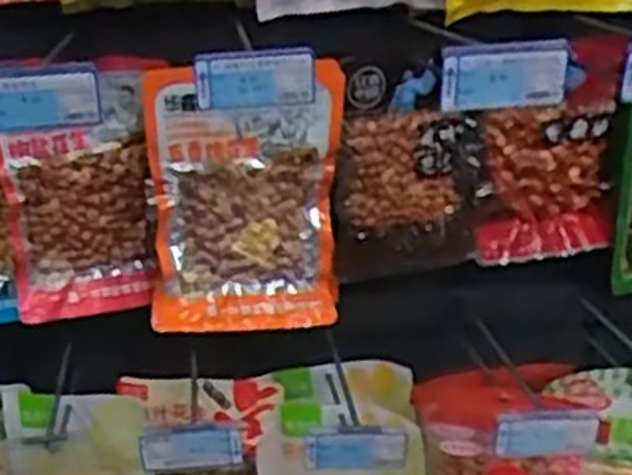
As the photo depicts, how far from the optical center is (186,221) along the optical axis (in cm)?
94.4

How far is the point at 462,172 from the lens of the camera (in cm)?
105.6

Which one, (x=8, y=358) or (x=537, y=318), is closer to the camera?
(x=8, y=358)

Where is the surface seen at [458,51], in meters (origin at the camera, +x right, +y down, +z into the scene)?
(0.093, -0.123, 0.700)

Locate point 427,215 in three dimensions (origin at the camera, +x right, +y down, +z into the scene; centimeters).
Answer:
(11.2, -2.2, 105.2)

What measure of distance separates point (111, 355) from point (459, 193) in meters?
0.394

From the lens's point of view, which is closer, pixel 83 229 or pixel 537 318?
pixel 83 229

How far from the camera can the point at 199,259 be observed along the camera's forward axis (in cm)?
96.0

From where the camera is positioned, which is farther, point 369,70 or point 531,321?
point 531,321

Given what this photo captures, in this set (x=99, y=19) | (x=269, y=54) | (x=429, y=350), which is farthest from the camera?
(x=429, y=350)

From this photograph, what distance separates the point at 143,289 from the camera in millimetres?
1019

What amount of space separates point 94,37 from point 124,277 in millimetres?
238

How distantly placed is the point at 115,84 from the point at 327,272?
0.892ft

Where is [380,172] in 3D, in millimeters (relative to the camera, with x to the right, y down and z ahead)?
(61, -63, 1008)

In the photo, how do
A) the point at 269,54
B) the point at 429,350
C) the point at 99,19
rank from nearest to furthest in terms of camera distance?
the point at 269,54
the point at 99,19
the point at 429,350

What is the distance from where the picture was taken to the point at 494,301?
1181mm

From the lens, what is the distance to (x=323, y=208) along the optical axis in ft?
3.210

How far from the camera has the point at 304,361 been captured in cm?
104.8

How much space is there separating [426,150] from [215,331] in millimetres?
276

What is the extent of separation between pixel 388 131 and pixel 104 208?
28.6cm

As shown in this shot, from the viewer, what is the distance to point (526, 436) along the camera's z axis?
884 mm

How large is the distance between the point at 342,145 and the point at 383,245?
125mm

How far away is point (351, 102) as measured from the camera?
0.958m
